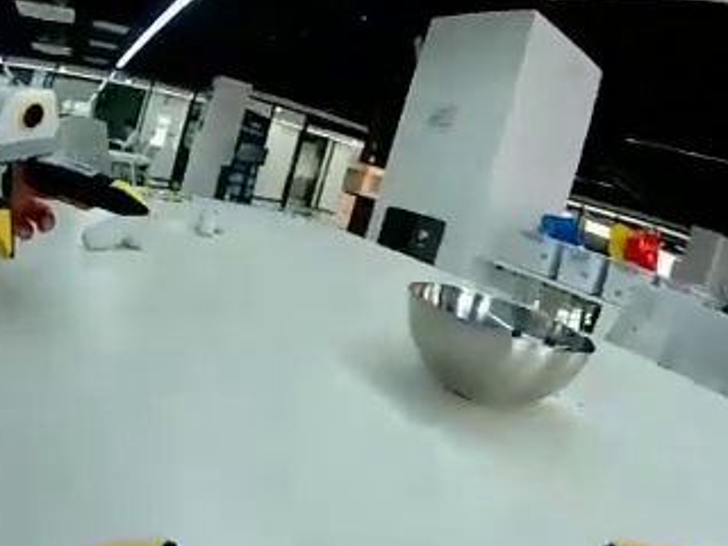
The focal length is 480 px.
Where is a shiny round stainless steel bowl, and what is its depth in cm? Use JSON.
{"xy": [494, 351], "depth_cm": 40.6}
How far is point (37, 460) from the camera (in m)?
0.20
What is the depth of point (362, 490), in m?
0.28
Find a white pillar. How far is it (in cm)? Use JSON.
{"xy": [499, 101], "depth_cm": 295.2}
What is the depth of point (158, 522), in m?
0.20
